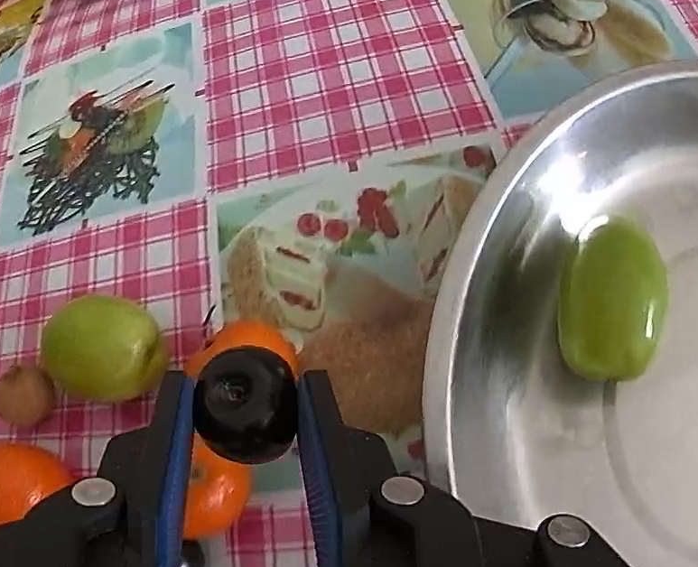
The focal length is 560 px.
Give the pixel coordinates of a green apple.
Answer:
(102, 348)

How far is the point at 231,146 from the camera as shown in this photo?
0.232 meters

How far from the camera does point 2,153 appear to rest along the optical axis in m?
0.260

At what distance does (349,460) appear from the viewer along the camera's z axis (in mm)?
91

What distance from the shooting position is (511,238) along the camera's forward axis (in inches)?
6.68

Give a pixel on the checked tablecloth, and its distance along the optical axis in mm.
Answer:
[314, 77], 239 mm

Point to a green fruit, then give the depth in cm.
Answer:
[612,302], 14.8 cm

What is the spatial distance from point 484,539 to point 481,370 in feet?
0.274

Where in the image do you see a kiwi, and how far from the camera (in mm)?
(23, 395), 178 mm

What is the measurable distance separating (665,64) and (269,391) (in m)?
0.180

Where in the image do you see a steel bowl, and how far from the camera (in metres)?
(513, 203), 0.167 metres

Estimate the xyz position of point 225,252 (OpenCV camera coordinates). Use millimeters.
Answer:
(-48, -12, 211)

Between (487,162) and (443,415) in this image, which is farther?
(487,162)

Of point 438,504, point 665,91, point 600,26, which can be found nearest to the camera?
point 438,504

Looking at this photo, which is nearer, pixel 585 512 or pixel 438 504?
pixel 438 504

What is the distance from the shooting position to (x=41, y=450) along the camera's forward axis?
16.6cm

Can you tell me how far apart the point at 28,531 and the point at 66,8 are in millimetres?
365

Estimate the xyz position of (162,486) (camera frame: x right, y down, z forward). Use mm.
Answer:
(-28, 33, 80)

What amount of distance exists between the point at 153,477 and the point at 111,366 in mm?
98

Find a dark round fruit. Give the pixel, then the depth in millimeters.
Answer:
(244, 406), 117 millimeters

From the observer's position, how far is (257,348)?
127 millimetres

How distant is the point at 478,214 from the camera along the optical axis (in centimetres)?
16.4

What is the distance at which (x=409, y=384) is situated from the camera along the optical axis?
0.181m
